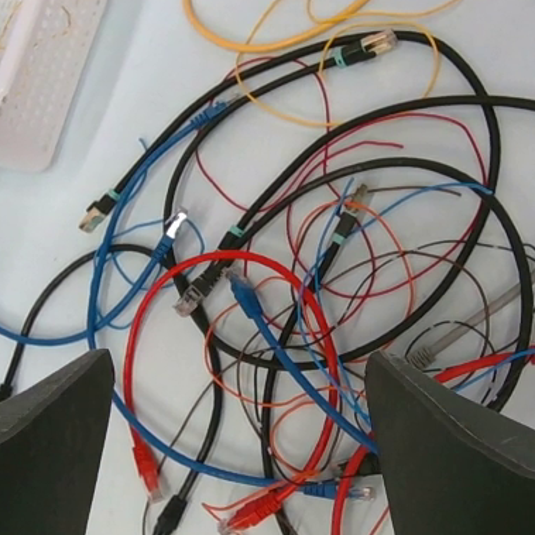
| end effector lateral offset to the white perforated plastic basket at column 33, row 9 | 15 centimetres to the left |
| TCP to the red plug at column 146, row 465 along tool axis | 8 centimetres |
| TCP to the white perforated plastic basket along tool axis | 34 centimetres |
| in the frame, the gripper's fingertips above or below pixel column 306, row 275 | below |
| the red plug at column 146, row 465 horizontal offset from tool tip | 7 centimetres to the left |
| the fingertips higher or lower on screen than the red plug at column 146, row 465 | higher |
